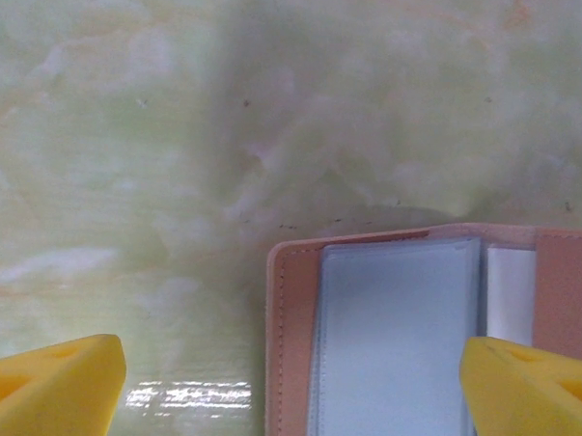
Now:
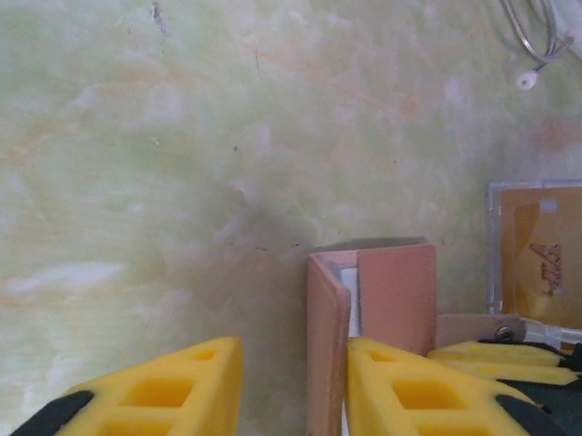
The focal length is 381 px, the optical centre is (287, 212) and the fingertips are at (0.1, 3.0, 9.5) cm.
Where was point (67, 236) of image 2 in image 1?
[49, 220]
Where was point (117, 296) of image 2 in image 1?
[111, 285]
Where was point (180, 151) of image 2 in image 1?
[175, 113]
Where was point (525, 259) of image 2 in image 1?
out of view
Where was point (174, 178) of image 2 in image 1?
[168, 147]
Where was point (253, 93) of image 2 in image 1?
[268, 27]
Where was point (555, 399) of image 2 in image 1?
out of view
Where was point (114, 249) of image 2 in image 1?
[103, 232]
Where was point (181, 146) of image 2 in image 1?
[175, 106]
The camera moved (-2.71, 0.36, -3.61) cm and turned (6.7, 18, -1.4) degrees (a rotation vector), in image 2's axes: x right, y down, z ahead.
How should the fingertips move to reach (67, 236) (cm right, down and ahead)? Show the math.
Same point in image 1: (49, 220)
Lens distortion: small
With the camera's turn undone = (49, 220) rotated by (-6.7, -18, 1.4) degrees = (-172, 266)
Shift in x = -172 − 67 = -239 px
Pixels from centre = -172 − 287 = -459 px
Depth = (focal length × move right − pixels from centre × move ahead) / shift = (381 × (-2.71) − (-459) × (-3.61)) / (-239) = (-1032.51 − 1656.99) / (-239) = -2689.5 / (-239) = 11.3 cm
Right of the camera = (x − centre x) × depth / focal length = (67 − 287) × 11.3 / 381 = -6.5 cm
Down from the camera = (y − centre y) × depth / focal length = (236 − 212) × 11.3 / 381 = 0.7 cm
Offset = (right, down, depth) − fingertips = (-6.5, 0.7, 11.3) − (0.1, 3.0, 9.5) = (-6.6, -2.3, 1.8) cm
Between the fingers? no
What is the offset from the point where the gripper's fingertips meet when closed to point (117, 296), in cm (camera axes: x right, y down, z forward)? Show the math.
Same point in image 1: (111, 285)
Lens distortion: small
With the camera's turn undone = (111, 285) rotated by (-6.7, -18, 1.4) degrees = (-79, 350)
Shift in x = -79 − 117 = -196 px
Pixels from centre = -79 − 287 = -366 px
Depth = (focal length × move right − pixels from centre × move ahead) / shift = (381 × (-2.71) − (-366) × (-3.61)) / (-196) = (-1032.51 − 1321.26) / (-196) = -2353.77 / (-196) = 12.0 cm
Right of the camera = (x − centre x) × depth / focal length = (117 − 287) × 12.0 / 381 = -5.4 cm
Down from the camera = (y − centre y) × depth / focal length = (296 − 212) × 12.0 / 381 = 2.6 cm
Offset = (right, down, depth) − fingertips = (-5.4, 2.6, 12.0) − (0.1, 3.0, 9.5) = (-5.5, -0.4, 2.5) cm
Between the fingers? no
